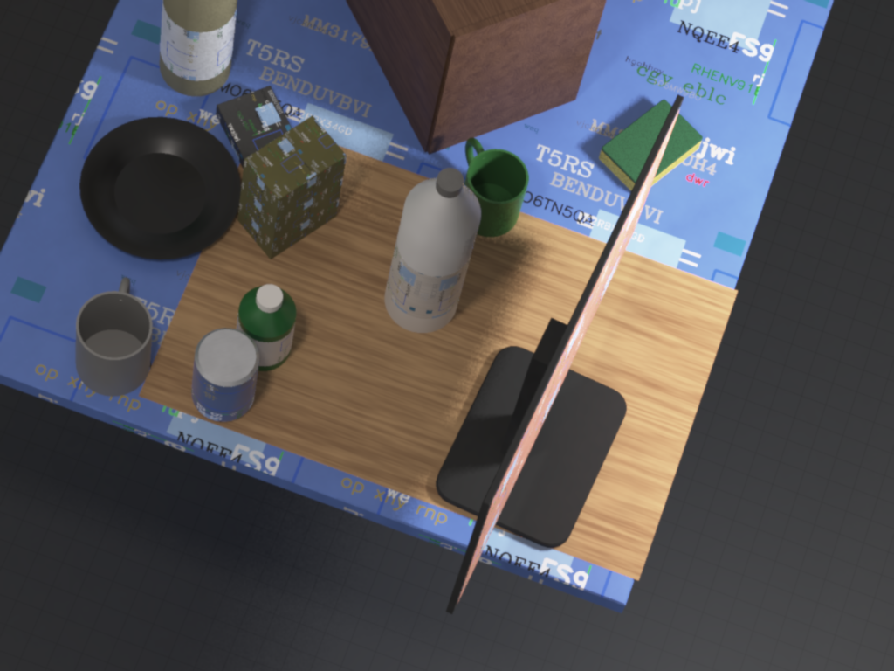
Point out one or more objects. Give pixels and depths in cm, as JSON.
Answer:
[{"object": "bottle", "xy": [268, 323], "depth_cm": 349.6}, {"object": "sponge", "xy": [640, 141], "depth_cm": 374.6}]

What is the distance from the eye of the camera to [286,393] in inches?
141.02

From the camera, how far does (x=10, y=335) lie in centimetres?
357.3

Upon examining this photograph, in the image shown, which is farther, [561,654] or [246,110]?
[561,654]

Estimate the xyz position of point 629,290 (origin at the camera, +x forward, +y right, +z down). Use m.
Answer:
(3.690, 0.222, -0.055)

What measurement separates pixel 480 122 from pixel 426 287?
11.58 inches

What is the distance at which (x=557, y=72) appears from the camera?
145.52 inches

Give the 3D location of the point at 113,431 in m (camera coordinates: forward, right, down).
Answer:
(4.360, -0.478, 0.137)

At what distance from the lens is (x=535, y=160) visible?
12.308 ft

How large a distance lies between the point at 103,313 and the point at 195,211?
7.87 inches

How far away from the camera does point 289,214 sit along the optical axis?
357.2 centimetres

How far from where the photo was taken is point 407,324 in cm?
362.2

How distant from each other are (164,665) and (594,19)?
1.180 metres

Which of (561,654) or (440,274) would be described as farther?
(561,654)

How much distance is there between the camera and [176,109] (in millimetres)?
3724

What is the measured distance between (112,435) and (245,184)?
88.1 centimetres

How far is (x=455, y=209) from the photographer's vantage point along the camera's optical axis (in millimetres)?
3397

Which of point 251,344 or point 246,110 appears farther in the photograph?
point 246,110
